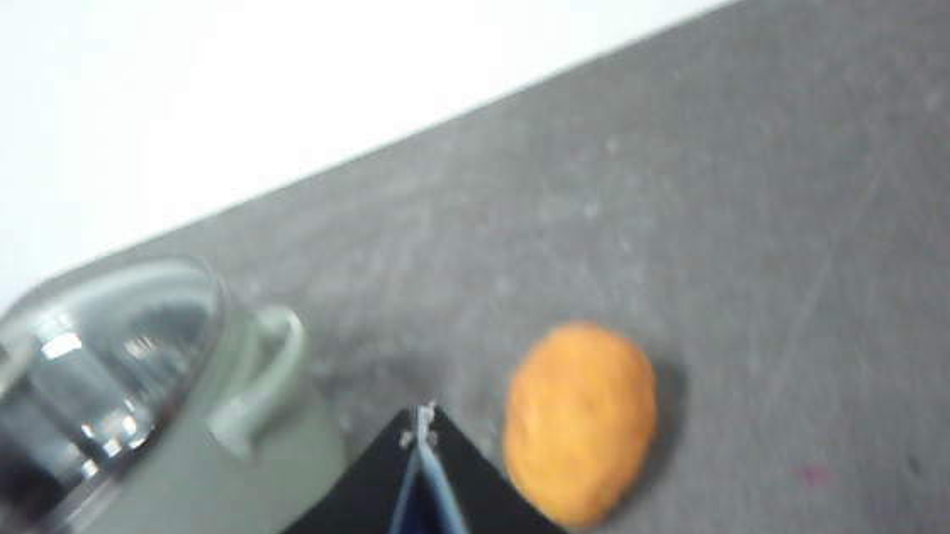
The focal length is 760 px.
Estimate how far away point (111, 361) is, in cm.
46.1
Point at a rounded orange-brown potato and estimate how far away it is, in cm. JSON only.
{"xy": [582, 389], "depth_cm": 32.6}
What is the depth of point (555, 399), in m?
0.326
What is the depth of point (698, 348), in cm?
39.0
